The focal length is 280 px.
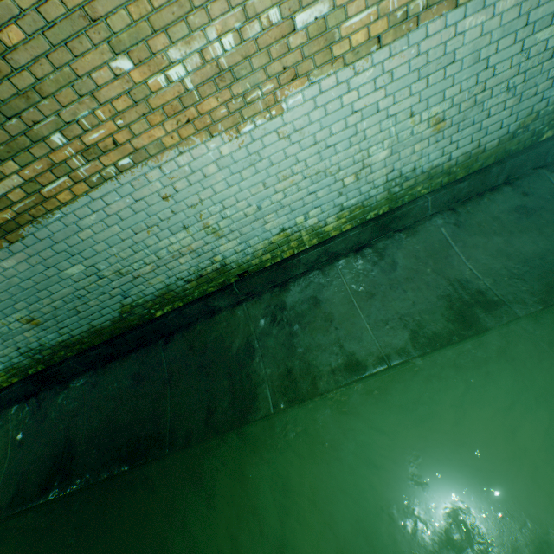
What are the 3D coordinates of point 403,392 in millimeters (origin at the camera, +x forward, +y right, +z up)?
(2592, 1187, -1081)

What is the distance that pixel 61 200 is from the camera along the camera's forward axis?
2500mm

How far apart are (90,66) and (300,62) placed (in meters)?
1.53

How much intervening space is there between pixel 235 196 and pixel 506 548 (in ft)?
11.0

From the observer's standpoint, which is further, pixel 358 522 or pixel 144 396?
pixel 144 396

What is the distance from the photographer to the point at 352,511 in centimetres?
217

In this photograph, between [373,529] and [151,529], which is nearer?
[373,529]

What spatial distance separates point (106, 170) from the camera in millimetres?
2418

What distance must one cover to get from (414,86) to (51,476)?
18.8ft

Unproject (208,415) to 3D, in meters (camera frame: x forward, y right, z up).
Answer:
(3.06, -0.76, -1.53)

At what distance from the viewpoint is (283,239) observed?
3.27m

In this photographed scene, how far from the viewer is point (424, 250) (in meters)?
3.19

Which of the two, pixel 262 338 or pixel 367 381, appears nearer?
pixel 367 381

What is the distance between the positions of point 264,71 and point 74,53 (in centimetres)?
130

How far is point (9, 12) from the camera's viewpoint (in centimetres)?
165

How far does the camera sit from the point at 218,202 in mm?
2816

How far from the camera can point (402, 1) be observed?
2.07 metres

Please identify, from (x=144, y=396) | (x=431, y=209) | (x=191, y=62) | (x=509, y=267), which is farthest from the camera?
(x=144, y=396)

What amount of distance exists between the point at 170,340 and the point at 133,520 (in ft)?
5.97

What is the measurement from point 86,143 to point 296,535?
3.57m

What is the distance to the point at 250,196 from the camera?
285cm

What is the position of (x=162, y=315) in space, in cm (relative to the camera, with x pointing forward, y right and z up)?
(364, -151, -51)

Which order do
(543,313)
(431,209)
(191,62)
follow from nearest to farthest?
(191,62)
(543,313)
(431,209)
